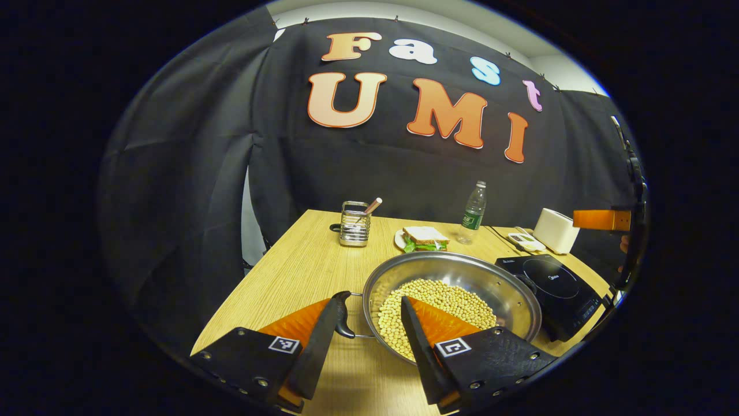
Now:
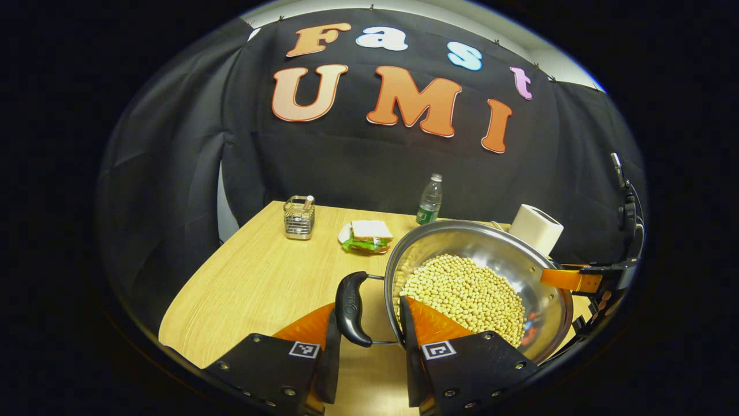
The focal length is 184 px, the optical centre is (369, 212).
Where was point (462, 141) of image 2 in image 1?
[489, 152]
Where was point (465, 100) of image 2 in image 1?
[489, 113]
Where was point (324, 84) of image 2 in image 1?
[364, 91]
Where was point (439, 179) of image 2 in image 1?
[483, 185]
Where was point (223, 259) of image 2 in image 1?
[272, 268]
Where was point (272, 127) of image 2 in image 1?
[306, 133]
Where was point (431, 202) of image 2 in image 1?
[476, 207]
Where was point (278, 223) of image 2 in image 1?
[324, 231]
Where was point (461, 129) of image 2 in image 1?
[488, 141]
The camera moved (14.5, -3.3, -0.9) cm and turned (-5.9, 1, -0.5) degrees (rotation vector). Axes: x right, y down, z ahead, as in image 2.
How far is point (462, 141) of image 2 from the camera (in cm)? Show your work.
In image 1: (489, 152)
Lens distortion: too large to triangulate
Estimated depth ~ 65.8 cm
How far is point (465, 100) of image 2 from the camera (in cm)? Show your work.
In image 1: (489, 113)
Lens distortion: too large to triangulate
Estimated depth ~ 55.2 cm
